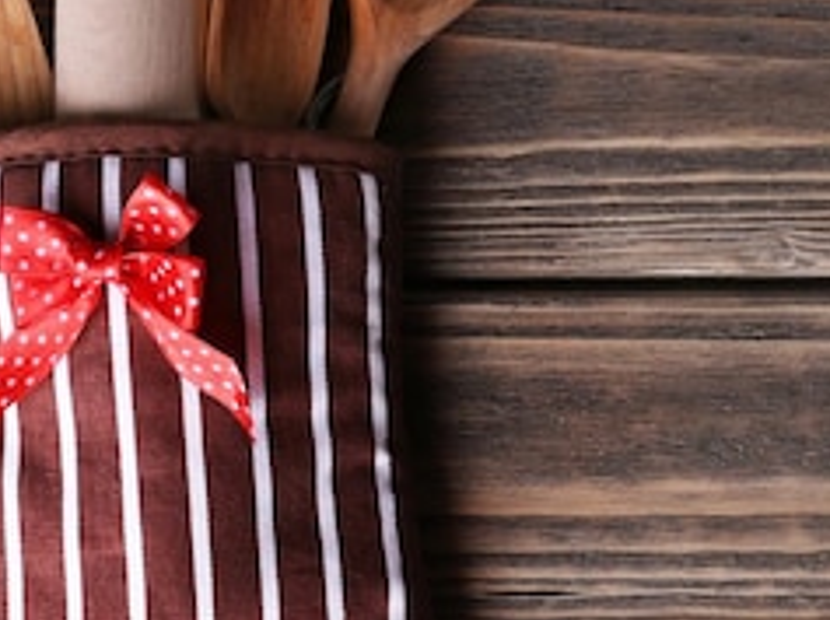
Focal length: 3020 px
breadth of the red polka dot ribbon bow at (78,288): 62 mm
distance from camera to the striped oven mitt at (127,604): 800 mm
